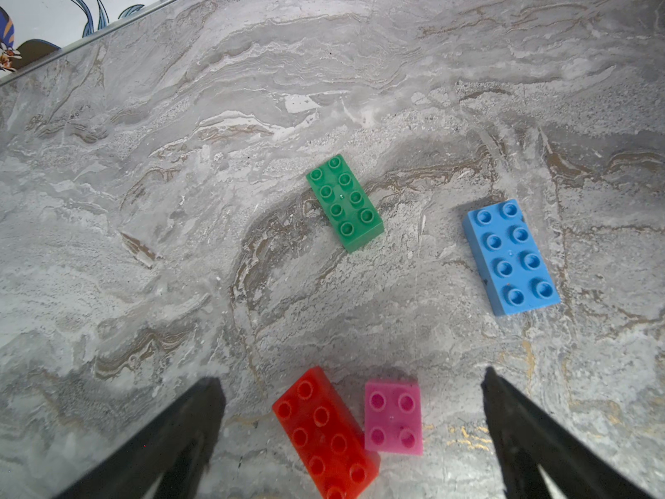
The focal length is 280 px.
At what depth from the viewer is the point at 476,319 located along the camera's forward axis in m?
0.178

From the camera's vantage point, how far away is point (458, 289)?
0.185 meters

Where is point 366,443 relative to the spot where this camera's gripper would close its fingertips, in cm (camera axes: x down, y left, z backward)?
(5.5, -1.2, -6.3)

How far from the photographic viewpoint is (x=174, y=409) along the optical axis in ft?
0.265

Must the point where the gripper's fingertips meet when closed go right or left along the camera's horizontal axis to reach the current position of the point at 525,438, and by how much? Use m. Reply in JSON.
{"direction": "right", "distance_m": 0.046}

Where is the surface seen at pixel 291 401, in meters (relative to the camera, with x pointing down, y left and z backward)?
(0.084, 0.023, -0.173)

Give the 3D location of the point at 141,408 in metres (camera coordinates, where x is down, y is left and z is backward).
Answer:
(0.107, 0.136, -0.218)

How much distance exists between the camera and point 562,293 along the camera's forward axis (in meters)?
0.168

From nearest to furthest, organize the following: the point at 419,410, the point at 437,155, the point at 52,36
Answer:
the point at 419,410, the point at 437,155, the point at 52,36

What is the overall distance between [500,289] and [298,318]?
135 mm

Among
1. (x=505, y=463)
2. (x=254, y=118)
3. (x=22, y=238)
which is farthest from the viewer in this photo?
(x=22, y=238)

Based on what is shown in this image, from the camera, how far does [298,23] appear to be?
0.288 metres

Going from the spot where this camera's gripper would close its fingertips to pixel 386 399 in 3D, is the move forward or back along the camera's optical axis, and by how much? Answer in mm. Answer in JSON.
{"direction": "forward", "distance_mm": 64}

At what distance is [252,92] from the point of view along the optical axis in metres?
0.277

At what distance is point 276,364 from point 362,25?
0.298 m

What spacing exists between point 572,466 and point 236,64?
36.1cm

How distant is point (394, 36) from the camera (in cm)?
25.3

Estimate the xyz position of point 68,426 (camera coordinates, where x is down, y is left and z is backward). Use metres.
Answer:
(0.123, 0.194, -0.228)

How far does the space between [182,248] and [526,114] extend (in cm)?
29.7

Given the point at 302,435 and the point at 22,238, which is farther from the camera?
the point at 22,238

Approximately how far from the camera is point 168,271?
9.60 inches

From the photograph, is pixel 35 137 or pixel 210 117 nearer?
pixel 210 117

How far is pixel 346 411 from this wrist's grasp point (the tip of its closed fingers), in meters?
0.092

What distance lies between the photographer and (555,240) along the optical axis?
0.176 metres

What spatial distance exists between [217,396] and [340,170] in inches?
6.18

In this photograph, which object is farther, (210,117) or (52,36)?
(52,36)

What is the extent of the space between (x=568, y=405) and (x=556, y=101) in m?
0.200
